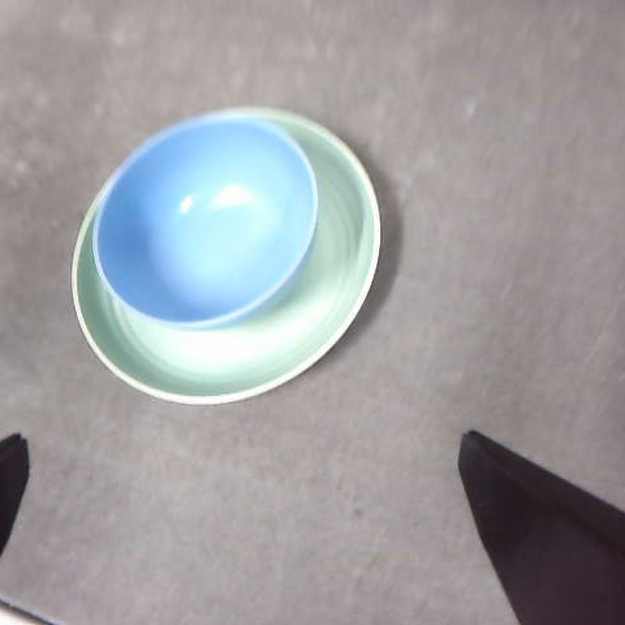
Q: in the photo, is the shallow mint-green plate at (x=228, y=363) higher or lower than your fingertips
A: higher
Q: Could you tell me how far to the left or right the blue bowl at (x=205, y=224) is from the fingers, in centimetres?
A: left: 2.6 cm
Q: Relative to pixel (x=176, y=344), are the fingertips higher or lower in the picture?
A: lower
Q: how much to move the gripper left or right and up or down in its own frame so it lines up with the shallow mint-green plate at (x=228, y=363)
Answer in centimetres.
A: left: 1.0 cm / down: 8.9 cm
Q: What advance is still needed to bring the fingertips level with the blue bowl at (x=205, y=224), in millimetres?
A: 290 mm
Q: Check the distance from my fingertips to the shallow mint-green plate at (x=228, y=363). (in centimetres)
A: 23.8 cm
